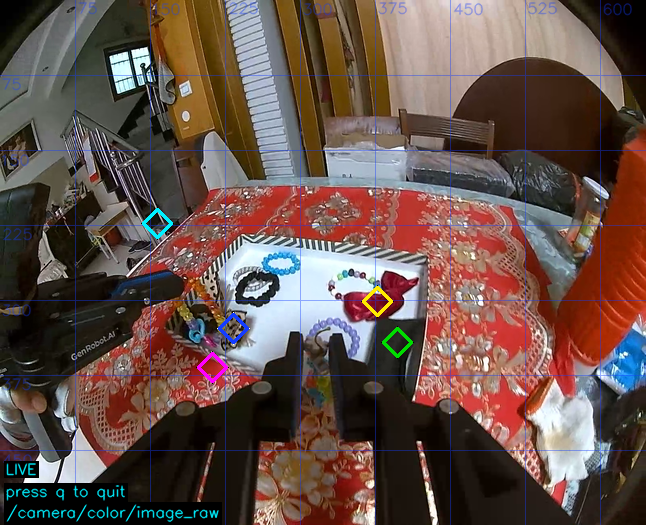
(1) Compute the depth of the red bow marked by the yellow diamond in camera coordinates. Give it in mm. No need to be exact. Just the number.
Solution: 308
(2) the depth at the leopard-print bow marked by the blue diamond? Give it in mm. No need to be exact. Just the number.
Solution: 298
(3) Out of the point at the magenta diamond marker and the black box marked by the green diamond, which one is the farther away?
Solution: point at the magenta diamond marker
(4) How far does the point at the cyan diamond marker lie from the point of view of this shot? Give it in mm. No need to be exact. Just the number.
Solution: 2173
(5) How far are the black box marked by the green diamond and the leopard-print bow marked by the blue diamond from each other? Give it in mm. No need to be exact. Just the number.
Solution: 197
